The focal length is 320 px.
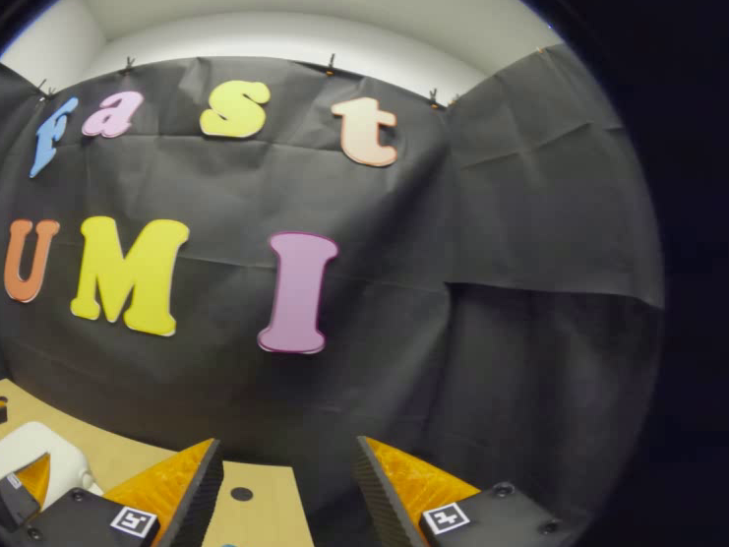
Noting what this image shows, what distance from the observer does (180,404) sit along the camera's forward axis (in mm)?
649

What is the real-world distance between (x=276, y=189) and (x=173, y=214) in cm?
26.9

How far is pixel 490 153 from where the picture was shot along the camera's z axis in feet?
2.91

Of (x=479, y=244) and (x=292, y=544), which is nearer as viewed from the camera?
(x=292, y=544)

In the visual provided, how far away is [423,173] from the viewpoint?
931 millimetres

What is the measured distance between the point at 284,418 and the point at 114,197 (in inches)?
32.01

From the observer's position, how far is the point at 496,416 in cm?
72.8

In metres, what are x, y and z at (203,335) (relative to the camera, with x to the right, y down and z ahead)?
(-0.373, 0.159, 0.673)

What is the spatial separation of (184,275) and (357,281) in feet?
1.39

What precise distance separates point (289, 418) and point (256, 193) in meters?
0.66

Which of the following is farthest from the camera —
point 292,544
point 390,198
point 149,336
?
point 390,198

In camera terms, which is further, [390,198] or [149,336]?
[390,198]

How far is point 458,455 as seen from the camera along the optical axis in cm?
75.1

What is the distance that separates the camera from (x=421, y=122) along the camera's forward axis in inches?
38.50

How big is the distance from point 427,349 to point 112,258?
0.88 metres

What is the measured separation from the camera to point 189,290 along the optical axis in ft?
2.22

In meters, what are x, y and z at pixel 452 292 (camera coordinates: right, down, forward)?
(0.261, 0.054, 0.936)

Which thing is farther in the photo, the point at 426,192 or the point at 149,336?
the point at 426,192

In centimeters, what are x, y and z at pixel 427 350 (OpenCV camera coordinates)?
(18.1, 23.0, 86.1)

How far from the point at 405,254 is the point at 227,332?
51.4 cm

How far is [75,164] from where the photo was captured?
61.7 cm

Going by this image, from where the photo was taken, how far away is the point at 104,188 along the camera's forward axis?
0.64 m

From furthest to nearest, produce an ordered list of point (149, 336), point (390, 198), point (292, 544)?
point (390, 198), point (149, 336), point (292, 544)
